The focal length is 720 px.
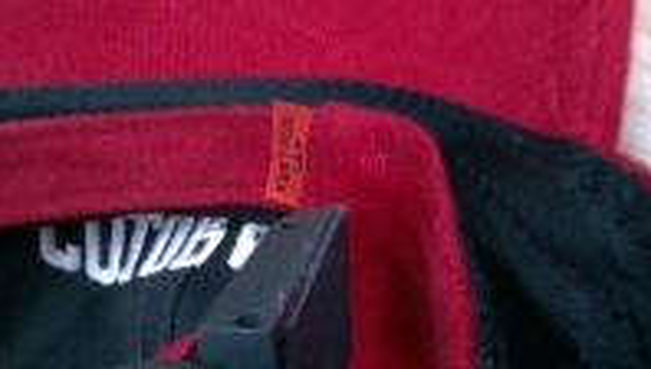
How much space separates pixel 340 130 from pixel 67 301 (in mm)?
68

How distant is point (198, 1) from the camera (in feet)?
0.627

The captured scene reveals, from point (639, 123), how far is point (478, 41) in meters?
0.040

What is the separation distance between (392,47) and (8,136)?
0.270 feet

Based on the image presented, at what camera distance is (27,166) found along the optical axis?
157mm

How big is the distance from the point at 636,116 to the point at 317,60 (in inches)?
2.97

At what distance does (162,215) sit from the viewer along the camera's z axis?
0.157 meters

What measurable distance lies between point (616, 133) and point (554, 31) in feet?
0.080

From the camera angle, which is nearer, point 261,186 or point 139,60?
point 261,186

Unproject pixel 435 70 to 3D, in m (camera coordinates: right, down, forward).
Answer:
(0.025, -0.025, 0.161)

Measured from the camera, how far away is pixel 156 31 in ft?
0.615

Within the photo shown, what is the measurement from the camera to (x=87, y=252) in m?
0.161

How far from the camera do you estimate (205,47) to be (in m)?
0.184

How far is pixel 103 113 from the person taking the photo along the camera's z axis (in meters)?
0.154

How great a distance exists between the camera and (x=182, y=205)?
0.496 ft

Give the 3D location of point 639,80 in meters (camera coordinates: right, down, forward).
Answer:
(0.066, -0.022, 0.143)

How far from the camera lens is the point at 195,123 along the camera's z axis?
0.147 metres

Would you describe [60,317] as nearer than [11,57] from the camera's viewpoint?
Yes

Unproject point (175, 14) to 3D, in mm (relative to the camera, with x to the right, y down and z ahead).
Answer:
(-36, -41, 189)

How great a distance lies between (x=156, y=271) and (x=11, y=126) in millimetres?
40

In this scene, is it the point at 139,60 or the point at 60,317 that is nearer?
the point at 60,317
